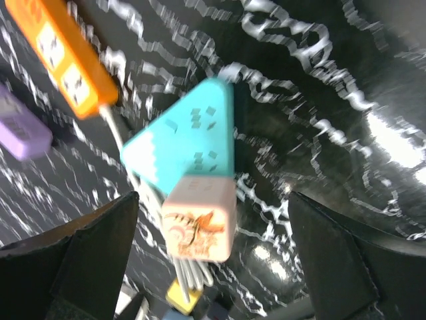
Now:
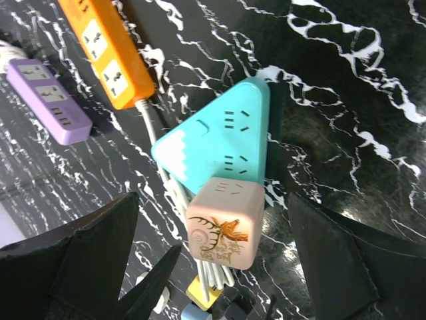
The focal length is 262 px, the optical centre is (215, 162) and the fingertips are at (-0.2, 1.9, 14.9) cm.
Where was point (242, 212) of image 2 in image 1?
[216, 204]
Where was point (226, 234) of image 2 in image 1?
[203, 227]
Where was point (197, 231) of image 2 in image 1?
[174, 229]
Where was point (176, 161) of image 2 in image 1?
[146, 164]
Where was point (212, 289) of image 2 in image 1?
[191, 291]
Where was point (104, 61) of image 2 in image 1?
[62, 68]
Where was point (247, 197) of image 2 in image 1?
[220, 190]
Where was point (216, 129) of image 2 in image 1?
[184, 129]
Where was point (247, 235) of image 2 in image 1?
[223, 225]
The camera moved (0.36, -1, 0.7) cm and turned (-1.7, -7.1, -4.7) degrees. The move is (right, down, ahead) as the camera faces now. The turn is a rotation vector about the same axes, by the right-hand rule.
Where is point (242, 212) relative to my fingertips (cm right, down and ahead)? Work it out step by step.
Match in image 1: (216, 204)
Lens distortion: small
Without the rotation = (216, 204) rotated by (1.7, 7.1, 4.7) degrees = (245, 198)
Shift in y = 198 − 212 = -14 px
Pixels from centre = 198 − 162 = 36 px
Depth = (focal length × move down − pixels from centre × move ahead) / shift = (262 × (-1) − 36 × 0.7) / (-14) = (-262 − 25.2) / (-14) = -287.2 / (-14) = 20.5 cm
Right of the camera = (x − centre x) × depth / focal length = (242 − 215) × 20.5 / 262 = 2.1 cm
Down from the camera = (y − centre y) × depth / focal length = (212 − 162) × 20.5 / 262 = 3.9 cm
Offset = (right, down, depth) − fingertips = (2.1, 3.9, 20.5) − (-0.2, 1.9, 14.9) = (2.3, 2.0, 5.6) cm
Would the fingertips close on that exact spot? no
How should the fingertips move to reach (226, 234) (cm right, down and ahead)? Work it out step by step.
Match in image 1: (203, 227)
Lens distortion: small
Without the rotation = (203, 227) rotated by (1.7, 7.1, 4.7) degrees = (231, 219)
Shift in y = 219 − 234 = -15 px
Pixels from centre = 219 − 162 = 57 px
Depth = (focal length × move down − pixels from centre × move ahead) / shift = (262 × (-1) − 57 × 0.7) / (-15) = (-262 − 39.9) / (-15) = -301.9 / (-15) = 20.1 cm
Right of the camera = (x − centre x) × depth / focal length = (226 − 215) × 20.1 / 262 = 0.8 cm
Down from the camera = (y − centre y) × depth / focal length = (234 − 162) × 20.1 / 262 = 5.5 cm
Offset = (right, down, depth) − fingertips = (0.8, 5.5, 20.1) − (-0.2, 1.9, 14.9) = (1.0, 3.6, 5.2) cm
Would the fingertips close on that exact spot? no
